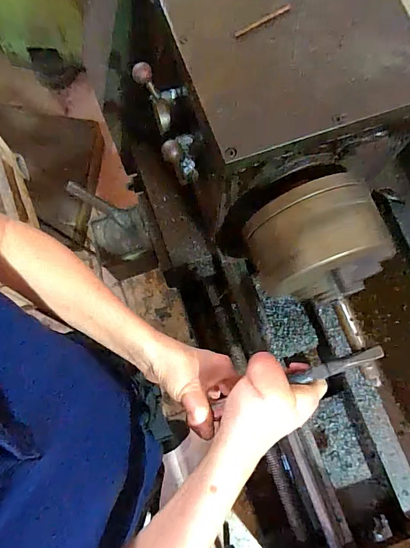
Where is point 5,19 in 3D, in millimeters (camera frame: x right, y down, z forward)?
(-736, -934, 1466)

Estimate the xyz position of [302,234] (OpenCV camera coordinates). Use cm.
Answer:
(8.3, -3.3, 33.3)

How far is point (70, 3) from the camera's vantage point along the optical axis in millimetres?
1324

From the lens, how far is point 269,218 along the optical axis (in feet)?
1.14

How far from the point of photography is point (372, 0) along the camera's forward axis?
359 millimetres

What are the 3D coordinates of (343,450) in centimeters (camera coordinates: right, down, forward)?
(17.9, 22.8, 48.8)

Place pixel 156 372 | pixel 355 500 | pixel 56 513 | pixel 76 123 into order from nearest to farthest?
pixel 56 513 < pixel 156 372 < pixel 355 500 < pixel 76 123

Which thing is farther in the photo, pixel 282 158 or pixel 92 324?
pixel 92 324

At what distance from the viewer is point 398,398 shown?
0.66 m

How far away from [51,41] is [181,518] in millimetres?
1715

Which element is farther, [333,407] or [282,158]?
[333,407]

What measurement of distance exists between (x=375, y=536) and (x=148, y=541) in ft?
0.98

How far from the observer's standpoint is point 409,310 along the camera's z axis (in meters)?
0.70

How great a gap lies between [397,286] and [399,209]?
138 millimetres

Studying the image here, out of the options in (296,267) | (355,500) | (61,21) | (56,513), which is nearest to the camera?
(56,513)

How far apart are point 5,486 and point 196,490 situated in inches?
6.08

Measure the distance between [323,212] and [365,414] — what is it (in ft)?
0.90

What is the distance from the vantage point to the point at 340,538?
427 mm

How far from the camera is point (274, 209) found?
0.34 metres

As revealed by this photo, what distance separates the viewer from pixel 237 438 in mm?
316

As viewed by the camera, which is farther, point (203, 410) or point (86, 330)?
point (86, 330)

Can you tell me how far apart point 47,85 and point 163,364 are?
1.71 m

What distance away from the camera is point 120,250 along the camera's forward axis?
582 mm
